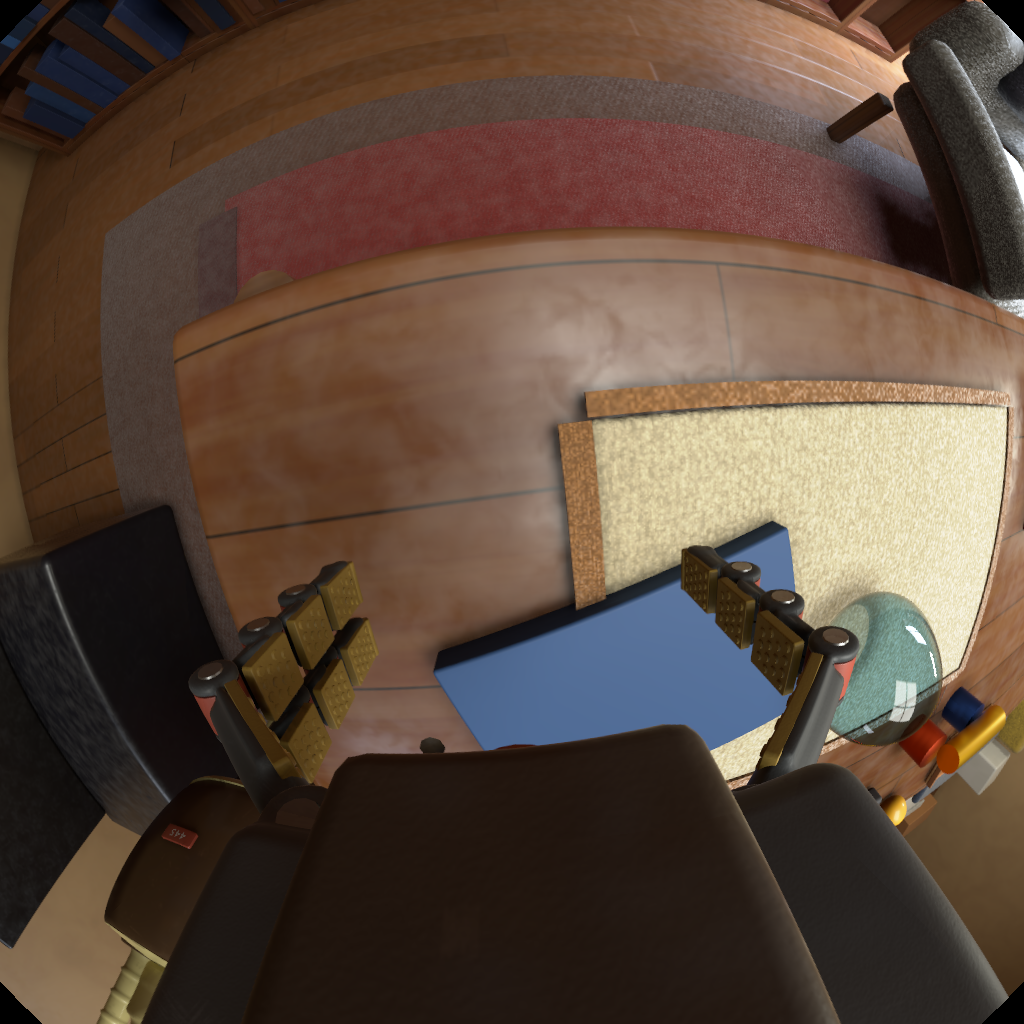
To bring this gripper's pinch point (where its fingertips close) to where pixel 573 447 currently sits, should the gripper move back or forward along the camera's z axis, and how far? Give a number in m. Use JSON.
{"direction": "forward", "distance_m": 0.074}

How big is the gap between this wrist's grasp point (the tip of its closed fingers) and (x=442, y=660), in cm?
13.7

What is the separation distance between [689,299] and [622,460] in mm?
117

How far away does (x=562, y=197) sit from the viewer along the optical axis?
84.8 cm

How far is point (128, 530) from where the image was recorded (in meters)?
0.835

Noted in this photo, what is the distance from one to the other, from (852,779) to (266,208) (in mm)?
1405

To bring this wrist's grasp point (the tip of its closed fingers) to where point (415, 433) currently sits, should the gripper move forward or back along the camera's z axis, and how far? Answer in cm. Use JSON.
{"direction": "forward", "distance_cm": 8.4}

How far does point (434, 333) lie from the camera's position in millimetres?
235

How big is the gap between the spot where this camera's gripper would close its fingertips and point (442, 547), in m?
0.114

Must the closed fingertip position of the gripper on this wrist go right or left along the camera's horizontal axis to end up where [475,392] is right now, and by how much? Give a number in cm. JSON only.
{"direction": "left", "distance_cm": 2.6}

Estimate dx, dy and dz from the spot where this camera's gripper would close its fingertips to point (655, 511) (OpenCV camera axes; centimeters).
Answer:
(8.6, -3.2, 8.9)

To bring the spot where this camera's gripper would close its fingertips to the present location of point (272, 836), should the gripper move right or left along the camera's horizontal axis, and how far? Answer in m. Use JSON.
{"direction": "left", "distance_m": 0.036}

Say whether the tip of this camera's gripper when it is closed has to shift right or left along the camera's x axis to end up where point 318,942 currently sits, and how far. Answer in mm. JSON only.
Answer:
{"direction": "left", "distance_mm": 15}

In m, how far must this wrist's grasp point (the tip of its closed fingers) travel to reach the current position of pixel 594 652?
0.121

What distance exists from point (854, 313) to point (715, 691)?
0.317 m

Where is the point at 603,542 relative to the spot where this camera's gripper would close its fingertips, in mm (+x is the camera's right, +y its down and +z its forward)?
(53, -13, 94)

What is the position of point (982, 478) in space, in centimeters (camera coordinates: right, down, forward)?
(52.2, -3.7, 24.9)

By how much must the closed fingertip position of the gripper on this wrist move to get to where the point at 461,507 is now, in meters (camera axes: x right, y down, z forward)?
(-0.036, -0.035, 0.096)

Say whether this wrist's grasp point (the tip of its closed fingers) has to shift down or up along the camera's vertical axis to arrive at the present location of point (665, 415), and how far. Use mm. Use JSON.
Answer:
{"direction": "up", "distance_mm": 91}

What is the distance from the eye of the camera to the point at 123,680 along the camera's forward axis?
27.92 inches
